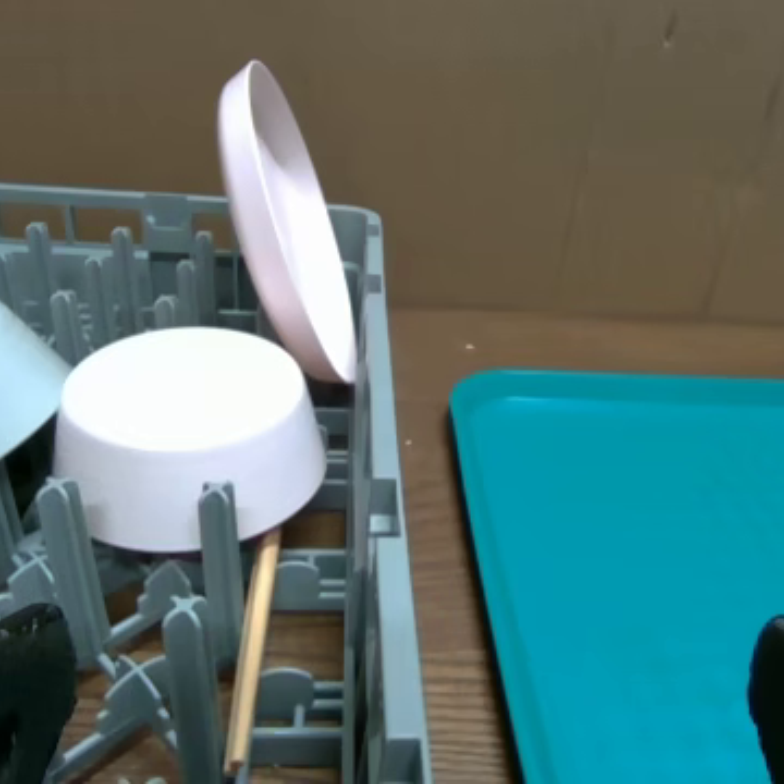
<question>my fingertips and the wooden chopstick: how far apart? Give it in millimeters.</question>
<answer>~201 mm</answer>
